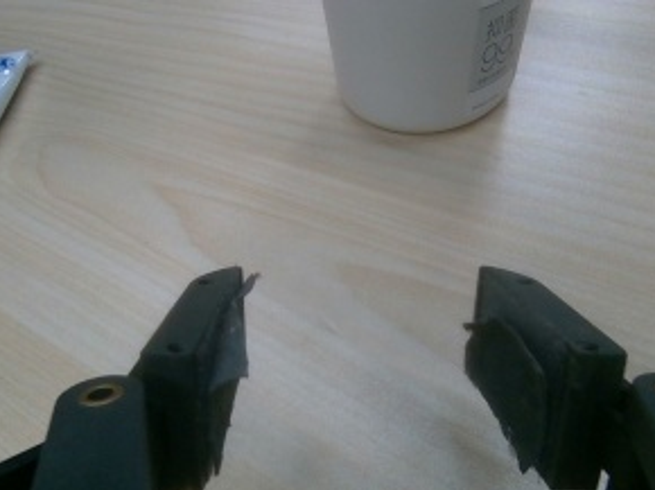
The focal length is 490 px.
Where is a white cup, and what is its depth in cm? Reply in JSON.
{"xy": [423, 50], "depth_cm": 15.5}
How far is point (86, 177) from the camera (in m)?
0.20
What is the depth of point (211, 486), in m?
0.12
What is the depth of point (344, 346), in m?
0.14
